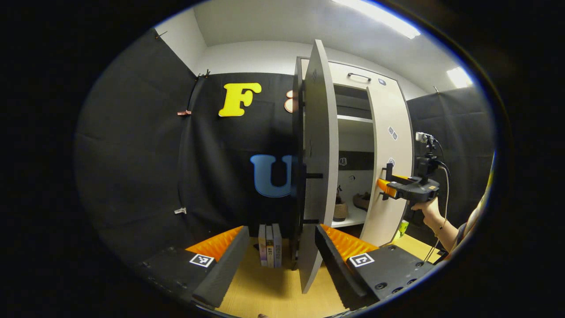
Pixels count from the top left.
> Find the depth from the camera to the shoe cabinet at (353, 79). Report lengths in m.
It's about 0.455 m away.
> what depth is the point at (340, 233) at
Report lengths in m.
That's 0.112 m.
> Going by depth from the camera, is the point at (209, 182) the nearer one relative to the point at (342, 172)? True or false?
false
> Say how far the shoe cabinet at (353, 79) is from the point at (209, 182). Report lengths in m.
The distance is about 1.055 m.
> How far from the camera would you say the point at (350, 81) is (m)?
Looks like 0.456 m.
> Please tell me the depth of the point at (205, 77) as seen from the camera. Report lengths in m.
Around 0.822 m.
